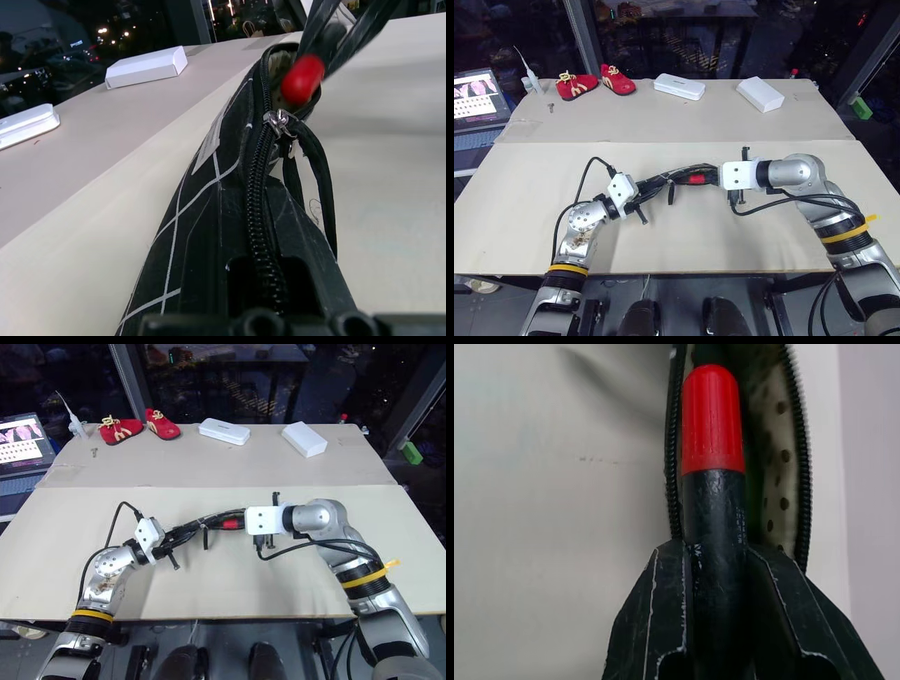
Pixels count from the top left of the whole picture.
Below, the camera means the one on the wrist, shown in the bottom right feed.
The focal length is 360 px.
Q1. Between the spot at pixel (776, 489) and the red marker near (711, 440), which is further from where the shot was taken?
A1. spot at pixel (776, 489)

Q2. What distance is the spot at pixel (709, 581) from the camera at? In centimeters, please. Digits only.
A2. 8.4

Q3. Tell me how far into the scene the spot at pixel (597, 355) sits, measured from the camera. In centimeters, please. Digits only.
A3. 17.5

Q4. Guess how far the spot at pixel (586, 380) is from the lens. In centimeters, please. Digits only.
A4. 17.1

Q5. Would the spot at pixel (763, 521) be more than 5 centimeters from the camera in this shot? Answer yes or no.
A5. Yes

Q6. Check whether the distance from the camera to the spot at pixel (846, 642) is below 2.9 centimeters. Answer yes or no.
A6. No

